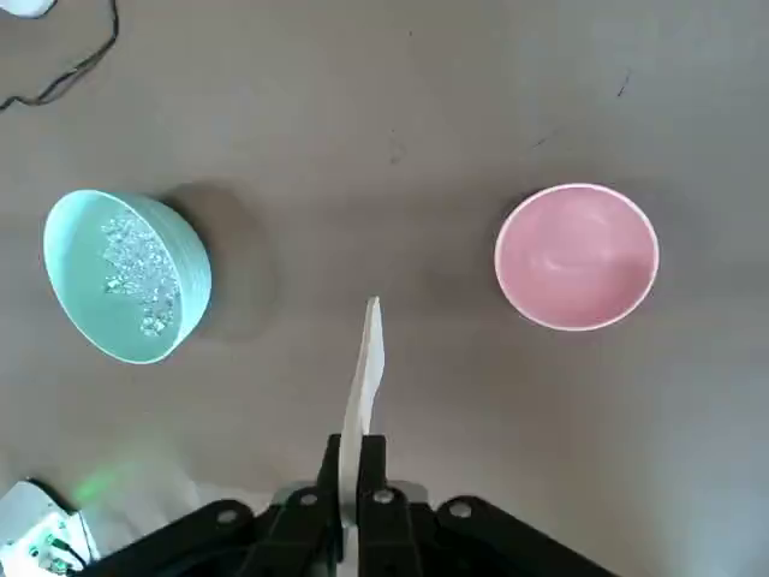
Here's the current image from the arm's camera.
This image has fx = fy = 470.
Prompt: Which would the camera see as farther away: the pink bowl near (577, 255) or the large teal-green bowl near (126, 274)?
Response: The large teal-green bowl lies farther out.

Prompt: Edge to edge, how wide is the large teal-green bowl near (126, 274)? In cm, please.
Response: Probably around 19.9 cm.

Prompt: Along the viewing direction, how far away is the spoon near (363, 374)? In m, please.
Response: Roughly 0.189 m from the viewpoint.

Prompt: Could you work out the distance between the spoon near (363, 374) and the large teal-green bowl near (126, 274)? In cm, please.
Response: Just about 49.2 cm.

